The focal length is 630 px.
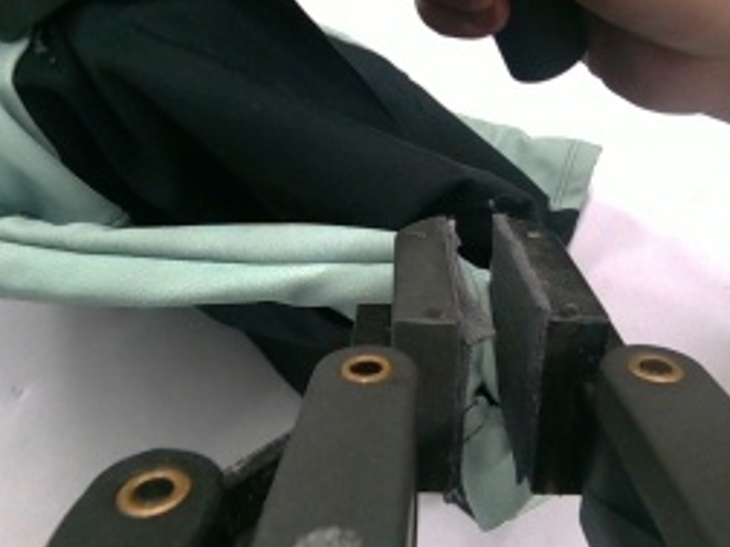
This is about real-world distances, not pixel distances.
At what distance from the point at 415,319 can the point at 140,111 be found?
0.276 feet

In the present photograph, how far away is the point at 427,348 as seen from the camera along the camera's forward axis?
0.078 m

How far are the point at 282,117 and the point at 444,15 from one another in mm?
65

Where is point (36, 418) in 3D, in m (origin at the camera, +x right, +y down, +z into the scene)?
(-0.116, 0.051, 0.231)

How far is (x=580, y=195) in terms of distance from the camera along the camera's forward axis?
325mm

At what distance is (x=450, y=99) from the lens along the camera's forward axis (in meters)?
0.377

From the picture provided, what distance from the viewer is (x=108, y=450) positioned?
8.98 inches

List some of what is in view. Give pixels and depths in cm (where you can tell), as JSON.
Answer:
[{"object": "green garment", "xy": [152, 264]}, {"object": "black garment", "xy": [230, 91], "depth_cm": 12.8}]

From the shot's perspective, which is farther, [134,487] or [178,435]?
[178,435]

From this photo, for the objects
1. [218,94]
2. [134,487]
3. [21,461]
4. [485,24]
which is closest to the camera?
[134,487]

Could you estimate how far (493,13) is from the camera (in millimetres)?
153

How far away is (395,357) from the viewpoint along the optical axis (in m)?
0.074

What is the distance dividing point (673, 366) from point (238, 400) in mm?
199

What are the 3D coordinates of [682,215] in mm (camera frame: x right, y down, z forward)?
(183, -33, 350)

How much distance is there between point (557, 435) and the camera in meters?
0.080

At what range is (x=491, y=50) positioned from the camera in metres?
0.414
